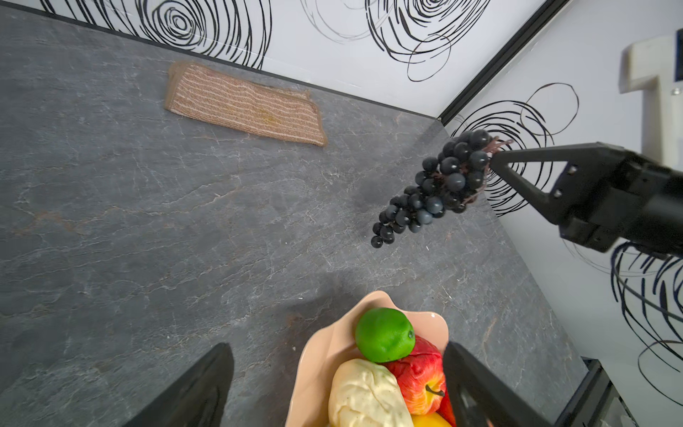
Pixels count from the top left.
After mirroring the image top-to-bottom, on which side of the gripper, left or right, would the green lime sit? right
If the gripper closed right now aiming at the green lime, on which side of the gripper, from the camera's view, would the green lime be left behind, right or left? right
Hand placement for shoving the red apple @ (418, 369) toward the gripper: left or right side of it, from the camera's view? right
